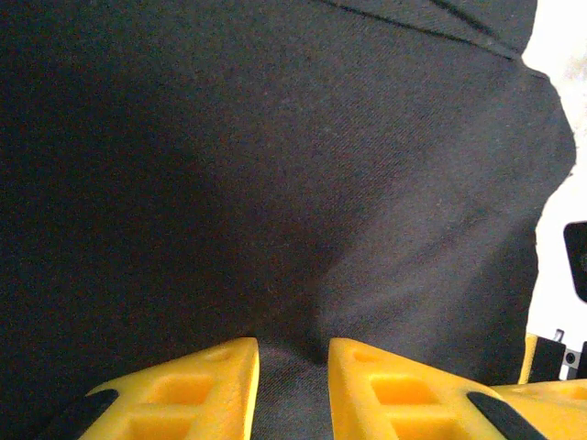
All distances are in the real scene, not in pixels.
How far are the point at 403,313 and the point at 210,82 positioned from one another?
10.0cm

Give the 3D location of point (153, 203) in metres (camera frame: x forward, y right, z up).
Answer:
(0.075, -0.028, 0.004)

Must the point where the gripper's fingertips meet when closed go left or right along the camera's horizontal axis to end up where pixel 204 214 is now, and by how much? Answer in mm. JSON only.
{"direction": "left", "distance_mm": 20}

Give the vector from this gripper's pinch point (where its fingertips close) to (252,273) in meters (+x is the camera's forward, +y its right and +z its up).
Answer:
(-0.002, -0.010, 0.021)

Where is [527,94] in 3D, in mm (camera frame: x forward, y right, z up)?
(162, 109, 58)

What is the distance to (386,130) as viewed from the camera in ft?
0.364

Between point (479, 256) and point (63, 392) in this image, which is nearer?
point (63, 392)

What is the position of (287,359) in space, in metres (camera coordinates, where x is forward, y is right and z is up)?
(0.102, 0.000, -0.039)

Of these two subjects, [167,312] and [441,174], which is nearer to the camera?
[167,312]

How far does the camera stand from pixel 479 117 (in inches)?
5.50

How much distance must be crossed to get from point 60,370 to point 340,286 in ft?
0.237

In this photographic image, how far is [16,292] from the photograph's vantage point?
64mm

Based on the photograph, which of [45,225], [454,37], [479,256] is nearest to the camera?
[45,225]

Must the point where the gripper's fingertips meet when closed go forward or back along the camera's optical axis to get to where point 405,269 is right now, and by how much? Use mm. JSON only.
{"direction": "forward", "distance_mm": 31}

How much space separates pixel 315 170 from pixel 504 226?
0.116 m

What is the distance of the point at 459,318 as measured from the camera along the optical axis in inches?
5.99

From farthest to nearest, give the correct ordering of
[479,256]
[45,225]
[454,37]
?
1. [479,256]
2. [454,37]
3. [45,225]

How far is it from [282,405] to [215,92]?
86 mm

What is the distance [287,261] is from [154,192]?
3.9 centimetres

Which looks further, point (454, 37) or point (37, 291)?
point (454, 37)

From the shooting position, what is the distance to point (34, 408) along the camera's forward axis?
0.069m

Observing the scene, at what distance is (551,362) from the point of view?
177 millimetres

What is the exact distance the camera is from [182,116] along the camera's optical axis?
75 millimetres

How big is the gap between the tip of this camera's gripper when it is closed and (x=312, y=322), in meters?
0.014

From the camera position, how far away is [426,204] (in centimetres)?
12.5

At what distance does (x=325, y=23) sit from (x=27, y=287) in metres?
0.089

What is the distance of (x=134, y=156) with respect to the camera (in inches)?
2.80
